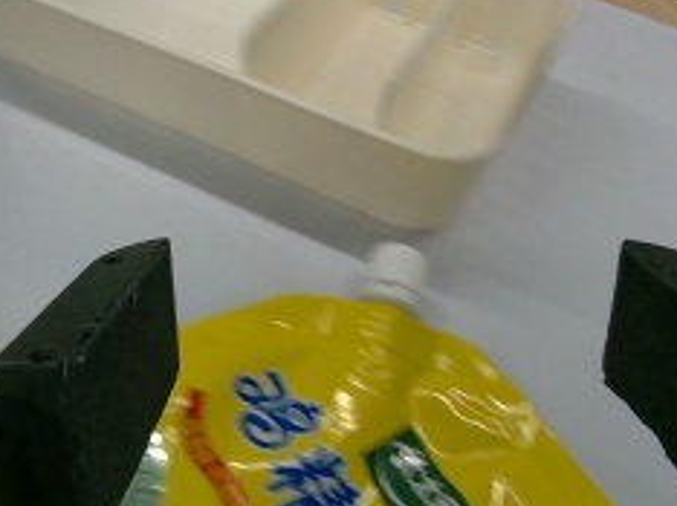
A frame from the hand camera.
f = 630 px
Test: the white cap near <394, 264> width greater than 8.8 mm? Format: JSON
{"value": true}

